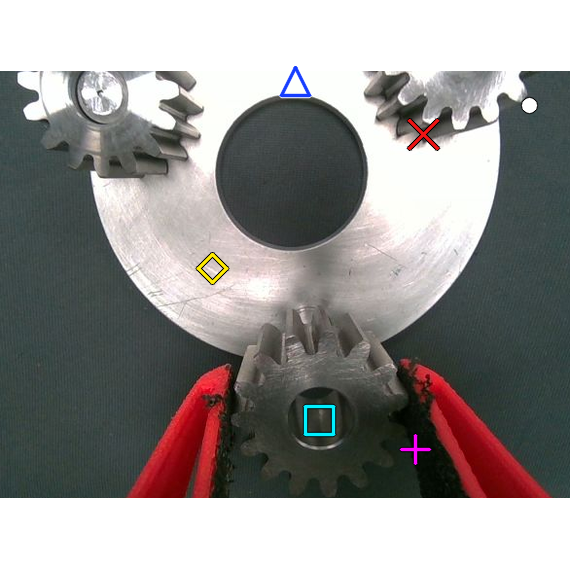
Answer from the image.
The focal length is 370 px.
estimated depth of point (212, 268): 13.4 centimeters
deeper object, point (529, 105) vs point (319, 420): Point (529, 105)
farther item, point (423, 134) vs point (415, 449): Point (423, 134)
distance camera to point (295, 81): 11.6 centimeters
